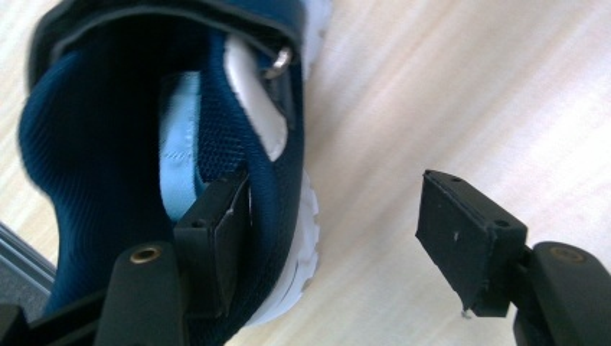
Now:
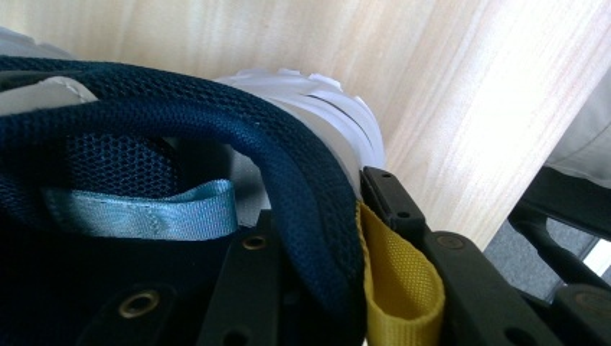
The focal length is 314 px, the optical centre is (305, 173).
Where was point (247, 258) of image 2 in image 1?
on the gripper
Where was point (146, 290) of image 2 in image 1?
on the gripper
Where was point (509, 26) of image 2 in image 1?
out of view
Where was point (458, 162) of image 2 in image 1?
out of view
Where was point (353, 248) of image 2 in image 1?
moved
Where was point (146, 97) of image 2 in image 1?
moved
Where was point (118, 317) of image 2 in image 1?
on the gripper
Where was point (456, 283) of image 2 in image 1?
on the gripper
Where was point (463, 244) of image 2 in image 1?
on the gripper
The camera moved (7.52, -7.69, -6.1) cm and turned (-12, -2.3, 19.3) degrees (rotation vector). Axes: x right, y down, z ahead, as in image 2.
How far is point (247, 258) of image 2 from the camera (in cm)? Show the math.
In image 1: it moves with the camera, so can't triangulate
Depth by eye ≈ 6.9 cm
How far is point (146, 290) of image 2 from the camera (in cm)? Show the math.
In image 1: it moves with the camera, so can't triangulate
Depth by eye ≈ 6.1 cm
